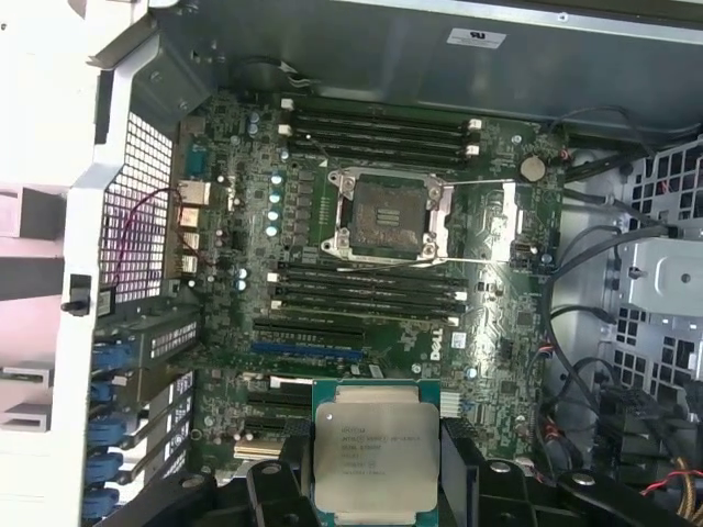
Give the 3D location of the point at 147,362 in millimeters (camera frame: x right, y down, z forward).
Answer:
(-120, 55, 254)

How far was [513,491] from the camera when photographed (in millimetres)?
98

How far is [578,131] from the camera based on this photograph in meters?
0.370

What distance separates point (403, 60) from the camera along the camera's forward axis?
0.931 ft

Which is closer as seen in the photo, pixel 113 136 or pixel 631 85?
pixel 113 136

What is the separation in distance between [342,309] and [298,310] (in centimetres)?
3.6

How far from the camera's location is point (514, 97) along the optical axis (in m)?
0.321

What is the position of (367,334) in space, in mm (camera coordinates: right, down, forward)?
(13, 54, 359)

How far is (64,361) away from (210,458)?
194mm

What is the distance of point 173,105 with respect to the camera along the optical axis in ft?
0.921

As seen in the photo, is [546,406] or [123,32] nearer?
[123,32]

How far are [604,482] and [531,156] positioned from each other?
0.309 meters

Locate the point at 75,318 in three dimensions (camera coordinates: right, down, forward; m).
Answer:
(-0.130, 0.023, 0.202)

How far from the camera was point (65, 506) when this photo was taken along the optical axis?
8.01 inches

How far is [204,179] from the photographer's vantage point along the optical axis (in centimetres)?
35.1

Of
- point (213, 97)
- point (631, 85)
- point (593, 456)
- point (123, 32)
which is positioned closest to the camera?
point (123, 32)

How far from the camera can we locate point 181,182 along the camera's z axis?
0.323m

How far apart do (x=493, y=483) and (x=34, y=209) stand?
379 millimetres

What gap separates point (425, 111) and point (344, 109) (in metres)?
0.067

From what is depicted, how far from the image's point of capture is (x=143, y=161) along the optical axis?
0.885 feet

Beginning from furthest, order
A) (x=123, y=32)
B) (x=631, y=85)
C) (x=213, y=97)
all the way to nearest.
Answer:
(x=213, y=97) > (x=631, y=85) > (x=123, y=32)

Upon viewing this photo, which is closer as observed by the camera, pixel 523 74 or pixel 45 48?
pixel 523 74

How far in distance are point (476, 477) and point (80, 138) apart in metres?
0.399
